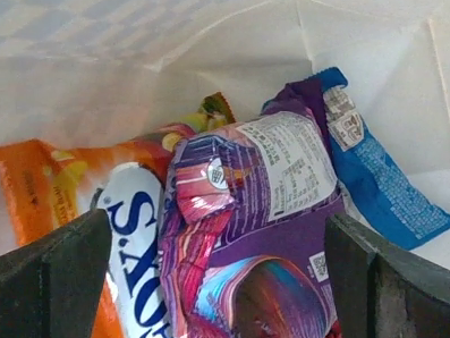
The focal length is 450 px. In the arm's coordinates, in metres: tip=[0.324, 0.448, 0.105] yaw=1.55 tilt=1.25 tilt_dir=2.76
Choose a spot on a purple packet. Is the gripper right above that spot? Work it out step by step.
Purple packet: at (248, 237)
Going straight down, the gripper lands at: (172, 220)
Gap right in the picture ~ 0.026 m
Gap up in the picture ~ -0.006 m
Picture right, in the arm's axes = (cos(yaw), sin(yaw)) = (cos(1.55), sin(1.55)) = (0.021, 1.000)
Picture up, in the arm's axes = (-sin(yaw), cos(yaw)) = (-1.000, 0.021)
Move = gap right * picture right + gap up * picture up = 0.026 * (0.021, 1.000) + (-0.006) * (-1.000, 0.021) = (0.007, 0.026) m
Goal = tip + move = (0.324, 0.448) + (0.007, 0.026) = (0.331, 0.474) m
Length of the move = sqrt(0.007**2 + 0.026**2) = 0.027 m
Lined up (within 0.02 m)? 0.027 >= 0.02, so no
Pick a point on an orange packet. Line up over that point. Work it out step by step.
Orange packet: at (50, 197)
Going straight down, the gripper lands at: (172, 220)
Gap right in the picture ~ -0.045 m
Gap up in the picture ~ 0.004 m
Picture right, in the arm's axes = (cos(yaw), sin(yaw)) = (cos(1.55), sin(1.55)) = (0.021, 1.000)
Picture up, in the arm's axes = (-sin(yaw), cos(yaw)) = (-1.000, 0.021)
Move = gap right * picture right + gap up * picture up = -0.045 * (0.021, 1.000) + 0.004 * (-1.000, 0.021) = (-0.005, -0.045) m
Goal = tip + move = (0.324, 0.448) + (-0.005, -0.045) = (0.319, 0.403) m
Length of the move = sqrt((-0.005)**2 + (-0.045)**2) = 0.045 m
Lined up before moving (within 0.02 m)? 0.045 >= 0.02, so no
